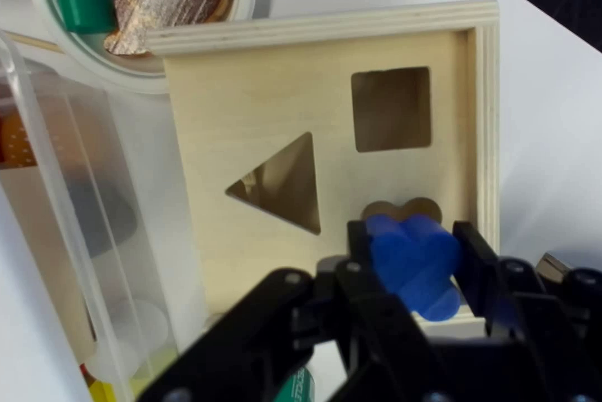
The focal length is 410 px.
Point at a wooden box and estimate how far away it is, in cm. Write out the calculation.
Location: (334, 106)
Edges: (184, 172), (497, 101)
Apparent span = sqrt((497 - 184)^2 + (172 - 101)^2) = 321 px
True span ≈ 13.8 cm
Depth = focal length * true span / apparent span = 410 * 13.8 / 321 = 17.6 cm
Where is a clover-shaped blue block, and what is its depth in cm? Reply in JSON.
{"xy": [416, 255], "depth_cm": 15.8}
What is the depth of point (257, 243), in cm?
18.9
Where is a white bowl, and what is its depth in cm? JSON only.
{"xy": [134, 74], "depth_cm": 28.5}
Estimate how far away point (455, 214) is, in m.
0.19
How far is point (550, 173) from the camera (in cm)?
31.9
